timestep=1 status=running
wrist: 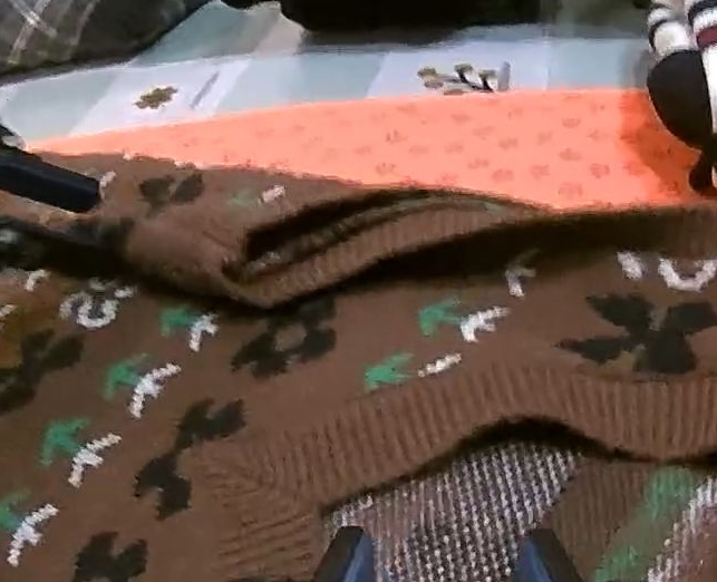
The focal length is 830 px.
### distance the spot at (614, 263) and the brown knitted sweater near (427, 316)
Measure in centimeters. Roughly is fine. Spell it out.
seven centimetres

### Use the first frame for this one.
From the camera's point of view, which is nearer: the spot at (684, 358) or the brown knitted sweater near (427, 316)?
the spot at (684, 358)

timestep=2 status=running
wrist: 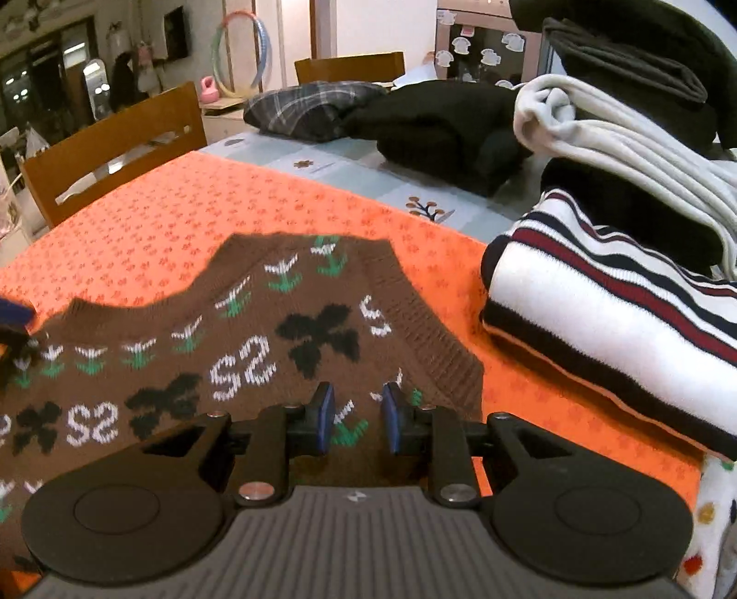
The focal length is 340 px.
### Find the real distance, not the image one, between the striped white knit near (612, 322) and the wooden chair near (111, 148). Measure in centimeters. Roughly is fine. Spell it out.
eighty-one centimetres

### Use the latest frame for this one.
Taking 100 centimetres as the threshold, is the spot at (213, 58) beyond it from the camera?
yes

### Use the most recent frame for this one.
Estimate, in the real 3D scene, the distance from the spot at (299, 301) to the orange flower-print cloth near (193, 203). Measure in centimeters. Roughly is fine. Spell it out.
twenty-seven centimetres

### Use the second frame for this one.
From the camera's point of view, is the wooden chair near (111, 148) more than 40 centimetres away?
yes

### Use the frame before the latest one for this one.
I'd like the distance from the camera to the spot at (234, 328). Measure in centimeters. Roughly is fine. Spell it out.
thirty-two centimetres

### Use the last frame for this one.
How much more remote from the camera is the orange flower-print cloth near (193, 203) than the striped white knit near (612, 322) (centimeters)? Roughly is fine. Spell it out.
twenty-two centimetres

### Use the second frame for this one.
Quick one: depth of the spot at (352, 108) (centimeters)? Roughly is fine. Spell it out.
fifty centimetres

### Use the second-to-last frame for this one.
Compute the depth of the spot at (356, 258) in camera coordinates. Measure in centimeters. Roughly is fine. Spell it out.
thirty-two centimetres

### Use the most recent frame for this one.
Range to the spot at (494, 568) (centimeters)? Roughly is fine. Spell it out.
four centimetres

